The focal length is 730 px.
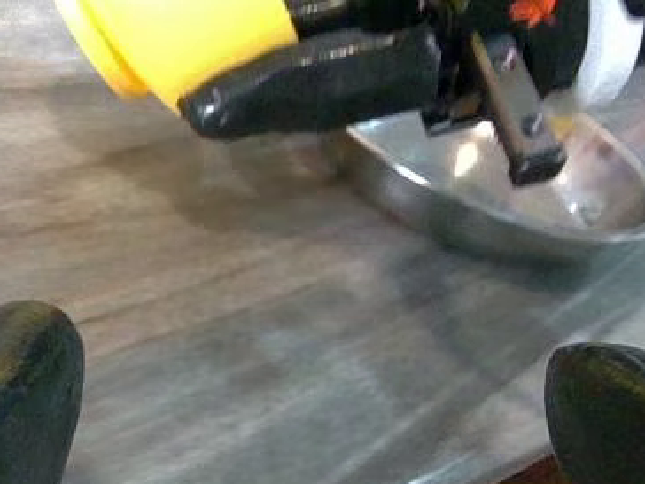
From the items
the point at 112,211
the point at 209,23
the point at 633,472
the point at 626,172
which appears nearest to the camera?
the point at 633,472

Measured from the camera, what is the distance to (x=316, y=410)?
7.27 inches

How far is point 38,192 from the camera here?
21.2 centimetres

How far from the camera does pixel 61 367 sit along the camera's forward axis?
0.086m

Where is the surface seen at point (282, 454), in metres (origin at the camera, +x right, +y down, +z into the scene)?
(-0.010, 0.052, 0.170)

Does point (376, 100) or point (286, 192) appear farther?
point (286, 192)

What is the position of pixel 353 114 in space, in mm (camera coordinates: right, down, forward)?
(8, -34, 198)

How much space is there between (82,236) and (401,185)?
115 mm

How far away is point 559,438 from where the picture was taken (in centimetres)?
9.9

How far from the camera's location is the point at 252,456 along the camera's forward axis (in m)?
0.166

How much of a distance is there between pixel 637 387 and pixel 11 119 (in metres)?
0.215

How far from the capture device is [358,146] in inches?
10.53

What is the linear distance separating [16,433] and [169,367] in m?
0.108

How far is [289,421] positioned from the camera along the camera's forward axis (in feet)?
0.586

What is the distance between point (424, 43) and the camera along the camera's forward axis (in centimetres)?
19.3

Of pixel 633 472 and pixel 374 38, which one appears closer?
pixel 633 472

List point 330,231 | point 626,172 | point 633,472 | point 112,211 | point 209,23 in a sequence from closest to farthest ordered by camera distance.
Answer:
point 633,472, point 209,23, point 112,211, point 330,231, point 626,172

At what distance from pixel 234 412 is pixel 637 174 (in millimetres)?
222

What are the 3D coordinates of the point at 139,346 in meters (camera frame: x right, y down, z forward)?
(-0.047, 0.027, 0.179)

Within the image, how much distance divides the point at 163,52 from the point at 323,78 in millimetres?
41

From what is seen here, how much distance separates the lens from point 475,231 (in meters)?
0.262

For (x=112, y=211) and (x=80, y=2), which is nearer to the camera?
(x=80, y=2)

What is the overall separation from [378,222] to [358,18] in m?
0.078
